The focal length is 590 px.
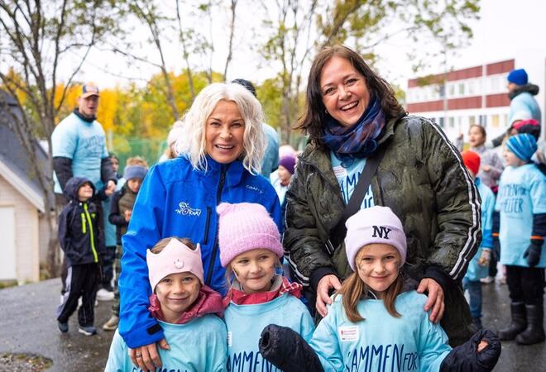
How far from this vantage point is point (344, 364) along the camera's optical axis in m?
2.63

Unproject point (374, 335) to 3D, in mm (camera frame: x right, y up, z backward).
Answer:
(444, -655, -2600)

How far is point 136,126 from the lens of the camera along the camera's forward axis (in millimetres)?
47219

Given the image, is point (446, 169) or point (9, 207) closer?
point (446, 169)

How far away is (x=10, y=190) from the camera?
23.0 meters

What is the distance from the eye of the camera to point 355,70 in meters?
2.89

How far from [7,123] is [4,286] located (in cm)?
804

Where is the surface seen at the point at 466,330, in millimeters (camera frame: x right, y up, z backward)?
(900, -670, -2750)

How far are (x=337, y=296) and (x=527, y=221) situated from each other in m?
3.79

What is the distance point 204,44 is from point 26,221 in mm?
13345

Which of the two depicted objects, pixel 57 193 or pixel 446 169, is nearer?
pixel 446 169

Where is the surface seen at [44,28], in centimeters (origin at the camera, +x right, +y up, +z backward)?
(-513, 354, -1330)

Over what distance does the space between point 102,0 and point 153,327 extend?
12108 mm

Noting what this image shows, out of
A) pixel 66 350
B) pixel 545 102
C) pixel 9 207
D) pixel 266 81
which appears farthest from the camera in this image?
pixel 9 207

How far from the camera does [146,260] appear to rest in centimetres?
291

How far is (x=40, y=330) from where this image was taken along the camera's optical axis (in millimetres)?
6758

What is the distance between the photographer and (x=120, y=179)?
800 centimetres

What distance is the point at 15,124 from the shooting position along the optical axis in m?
14.8

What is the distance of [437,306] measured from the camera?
262 centimetres

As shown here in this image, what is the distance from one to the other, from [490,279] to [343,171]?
6475 millimetres

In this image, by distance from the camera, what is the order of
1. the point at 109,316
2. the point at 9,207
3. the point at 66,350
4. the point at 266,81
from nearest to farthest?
the point at 66,350, the point at 109,316, the point at 266,81, the point at 9,207

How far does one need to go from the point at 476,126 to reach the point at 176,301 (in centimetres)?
710

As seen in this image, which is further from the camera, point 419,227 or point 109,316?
point 109,316
